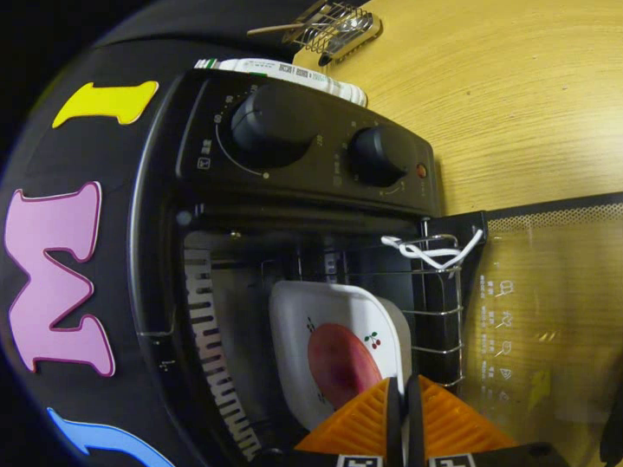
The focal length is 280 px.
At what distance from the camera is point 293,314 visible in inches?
8.86

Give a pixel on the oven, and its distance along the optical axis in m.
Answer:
(192,229), 0.101 m

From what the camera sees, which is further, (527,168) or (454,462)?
(527,168)

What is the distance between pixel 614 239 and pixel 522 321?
0.295 ft

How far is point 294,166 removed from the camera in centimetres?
11.9

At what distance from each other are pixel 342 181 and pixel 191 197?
2.74 inches

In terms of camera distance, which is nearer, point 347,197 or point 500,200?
point 347,197

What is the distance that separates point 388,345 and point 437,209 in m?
0.10

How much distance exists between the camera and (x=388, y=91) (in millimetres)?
254

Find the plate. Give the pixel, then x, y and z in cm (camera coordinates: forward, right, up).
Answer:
[354, 310], at (16.6, 2.5, -5.4)

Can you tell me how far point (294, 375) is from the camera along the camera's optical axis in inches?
8.63

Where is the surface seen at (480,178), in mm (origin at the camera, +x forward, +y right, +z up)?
(176, 118, 50)

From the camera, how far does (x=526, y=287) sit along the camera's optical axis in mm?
140

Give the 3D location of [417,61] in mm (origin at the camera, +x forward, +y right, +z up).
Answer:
(224, 84, 205)

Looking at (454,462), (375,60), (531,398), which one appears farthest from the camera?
(375,60)

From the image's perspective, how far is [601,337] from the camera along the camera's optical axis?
90mm

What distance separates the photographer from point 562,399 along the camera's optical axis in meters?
0.10

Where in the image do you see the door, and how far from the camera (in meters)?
[582,289], 0.107 meters

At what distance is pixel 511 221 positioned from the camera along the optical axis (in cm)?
15.4

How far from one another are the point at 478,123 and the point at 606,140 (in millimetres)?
99
